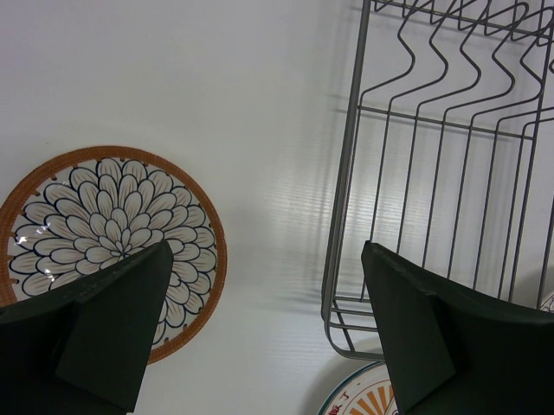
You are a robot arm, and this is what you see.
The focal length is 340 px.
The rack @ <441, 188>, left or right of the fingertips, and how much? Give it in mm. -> right: 185 mm
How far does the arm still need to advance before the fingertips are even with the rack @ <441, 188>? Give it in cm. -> 17.1 cm
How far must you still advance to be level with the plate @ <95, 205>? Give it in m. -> 0.128 m
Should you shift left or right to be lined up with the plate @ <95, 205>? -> left
